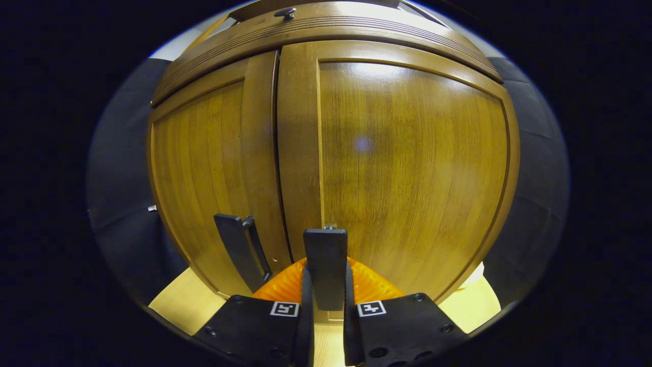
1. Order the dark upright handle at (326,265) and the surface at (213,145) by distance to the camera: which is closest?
The nearer to the camera, of the dark upright handle at (326,265) and the surface at (213,145), is the dark upright handle at (326,265).
